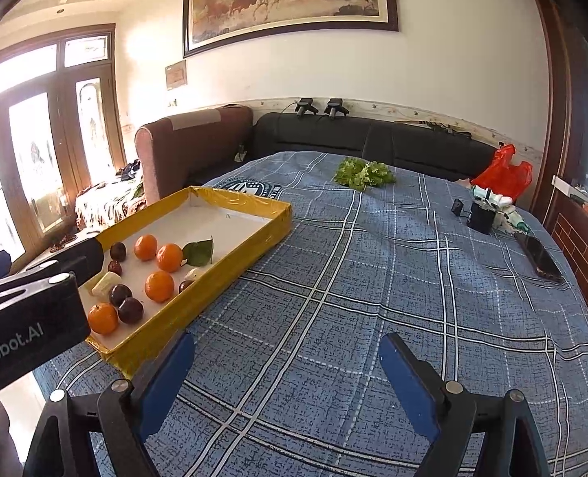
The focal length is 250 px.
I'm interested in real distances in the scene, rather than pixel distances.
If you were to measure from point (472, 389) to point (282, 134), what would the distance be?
169.9 cm

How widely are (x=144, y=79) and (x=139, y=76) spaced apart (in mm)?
116

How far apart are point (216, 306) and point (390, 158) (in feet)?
4.737

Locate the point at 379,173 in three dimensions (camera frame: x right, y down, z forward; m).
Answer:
(0.206, -0.160, 0.564)

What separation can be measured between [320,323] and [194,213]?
31.1 centimetres

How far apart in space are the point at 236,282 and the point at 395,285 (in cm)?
18.6

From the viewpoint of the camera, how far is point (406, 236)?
36.7 cm

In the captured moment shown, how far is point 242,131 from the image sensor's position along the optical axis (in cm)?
177.2

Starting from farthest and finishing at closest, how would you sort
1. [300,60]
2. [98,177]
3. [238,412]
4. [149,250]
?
[98,177] > [300,60] > [149,250] > [238,412]

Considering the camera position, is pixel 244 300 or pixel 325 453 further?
pixel 244 300

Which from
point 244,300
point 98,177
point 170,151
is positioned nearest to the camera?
point 244,300

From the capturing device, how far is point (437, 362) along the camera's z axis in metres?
0.182

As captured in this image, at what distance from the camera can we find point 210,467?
107mm

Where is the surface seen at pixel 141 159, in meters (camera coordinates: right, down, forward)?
(-0.891, -0.491, 1.232)

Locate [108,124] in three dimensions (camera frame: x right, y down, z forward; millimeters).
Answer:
(-2315, -1542, 2295)

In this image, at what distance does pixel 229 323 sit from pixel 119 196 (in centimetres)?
201.7

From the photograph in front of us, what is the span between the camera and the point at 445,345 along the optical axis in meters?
0.198

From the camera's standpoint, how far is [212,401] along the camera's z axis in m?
0.155

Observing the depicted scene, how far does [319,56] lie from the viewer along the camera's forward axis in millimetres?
1469

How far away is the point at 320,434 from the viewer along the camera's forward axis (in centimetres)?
13.4

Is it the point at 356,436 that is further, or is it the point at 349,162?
the point at 349,162

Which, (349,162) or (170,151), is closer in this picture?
(349,162)

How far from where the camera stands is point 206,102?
198.4 centimetres
